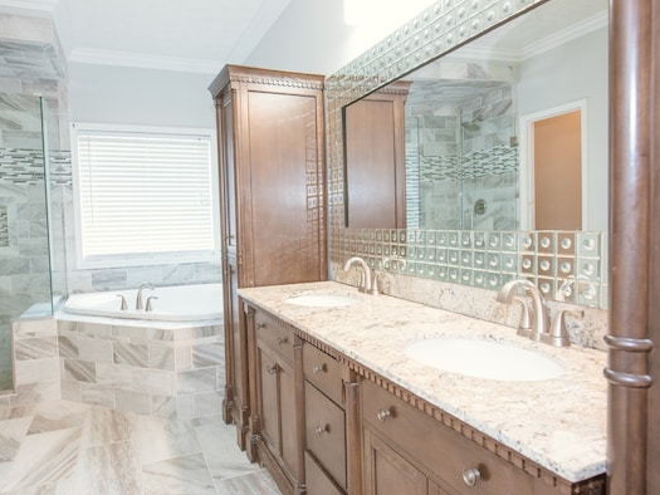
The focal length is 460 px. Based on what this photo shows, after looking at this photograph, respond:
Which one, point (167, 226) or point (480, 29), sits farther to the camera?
point (167, 226)

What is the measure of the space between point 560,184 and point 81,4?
314cm

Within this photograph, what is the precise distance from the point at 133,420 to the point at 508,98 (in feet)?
8.82

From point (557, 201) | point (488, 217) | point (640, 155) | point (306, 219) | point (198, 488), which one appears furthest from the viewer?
point (306, 219)

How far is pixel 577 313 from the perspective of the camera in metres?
1.21

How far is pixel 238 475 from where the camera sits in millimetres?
2199

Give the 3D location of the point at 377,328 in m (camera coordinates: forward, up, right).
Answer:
(1.45, -0.25, 0.15)

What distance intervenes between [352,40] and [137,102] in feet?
7.90

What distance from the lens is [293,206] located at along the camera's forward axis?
97.0 inches

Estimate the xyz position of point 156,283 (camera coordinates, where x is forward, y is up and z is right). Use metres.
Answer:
(4.03, -0.32, -1.56)

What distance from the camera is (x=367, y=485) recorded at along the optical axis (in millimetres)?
1230

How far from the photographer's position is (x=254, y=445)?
7.40 feet

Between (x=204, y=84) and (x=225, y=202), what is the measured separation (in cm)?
200

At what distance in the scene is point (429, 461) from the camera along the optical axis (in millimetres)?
957

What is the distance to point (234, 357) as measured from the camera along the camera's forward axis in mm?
2661

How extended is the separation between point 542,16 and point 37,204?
359cm

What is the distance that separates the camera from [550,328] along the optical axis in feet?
4.02

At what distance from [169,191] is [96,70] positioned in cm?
115

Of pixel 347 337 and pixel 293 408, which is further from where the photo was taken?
pixel 293 408

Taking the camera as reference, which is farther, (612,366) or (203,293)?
(203,293)

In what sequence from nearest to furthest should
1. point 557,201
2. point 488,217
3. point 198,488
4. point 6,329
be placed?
point 557,201
point 488,217
point 198,488
point 6,329

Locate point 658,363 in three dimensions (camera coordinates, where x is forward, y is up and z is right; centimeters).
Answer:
(58, -14, 39)

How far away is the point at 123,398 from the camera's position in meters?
2.87
